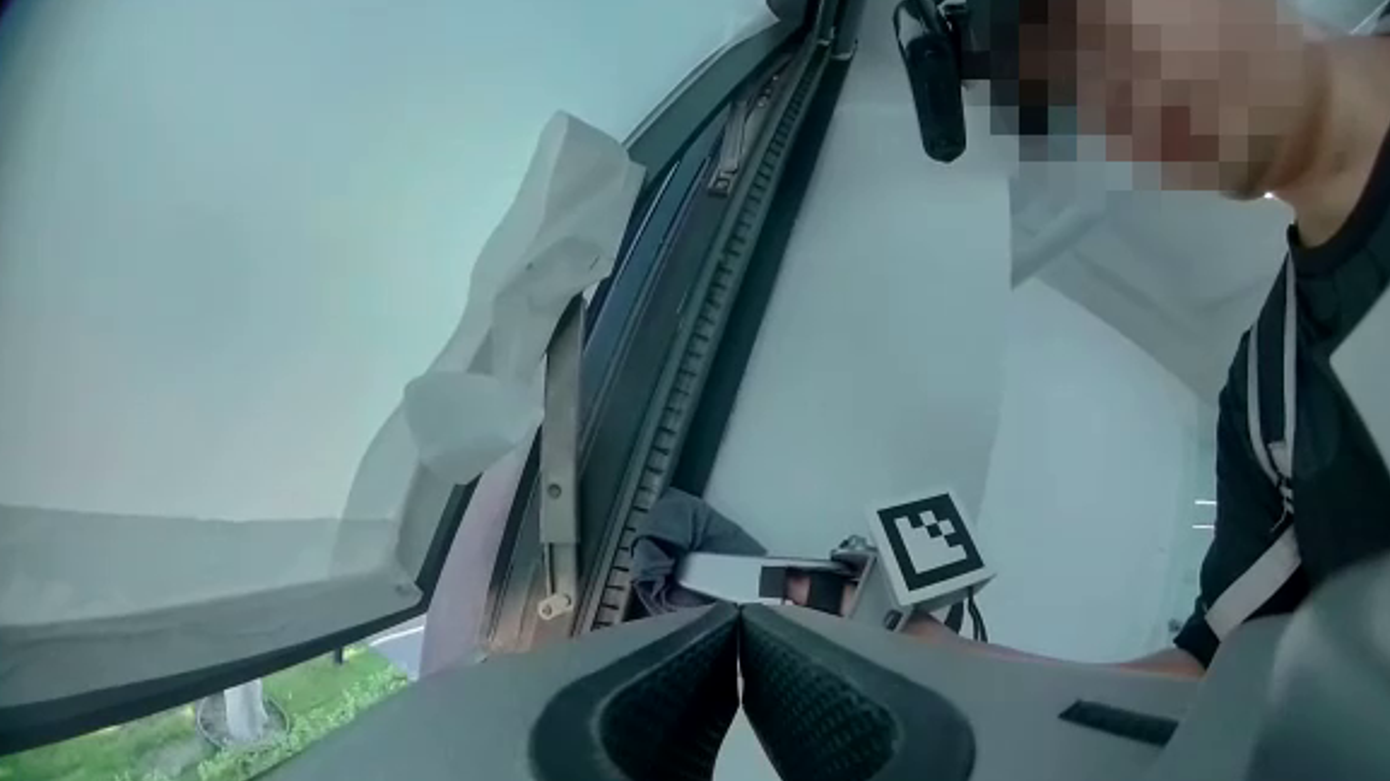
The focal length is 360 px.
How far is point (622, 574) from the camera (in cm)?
25.8
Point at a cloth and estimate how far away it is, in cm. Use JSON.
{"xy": [682, 524], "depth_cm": 24.7}
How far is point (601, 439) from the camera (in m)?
0.280
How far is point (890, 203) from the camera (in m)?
0.356
